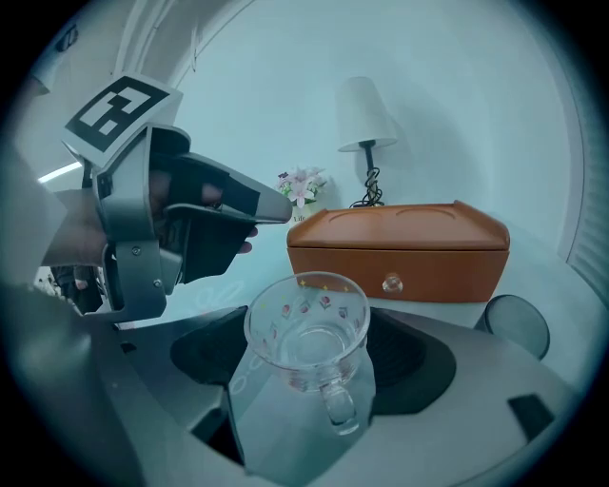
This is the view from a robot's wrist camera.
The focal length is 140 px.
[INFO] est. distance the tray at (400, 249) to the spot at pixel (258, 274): 9.1 in.
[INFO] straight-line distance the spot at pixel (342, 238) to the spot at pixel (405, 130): 17.1 in.
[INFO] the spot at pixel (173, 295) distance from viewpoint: 9.4 in.
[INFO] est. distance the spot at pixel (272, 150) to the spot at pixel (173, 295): 23.1 in.
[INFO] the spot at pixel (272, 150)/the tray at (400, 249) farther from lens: The spot at pixel (272, 150).
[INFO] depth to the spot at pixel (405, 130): 11.9 in.
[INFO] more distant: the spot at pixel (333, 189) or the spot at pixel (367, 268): The spot at pixel (333, 189).
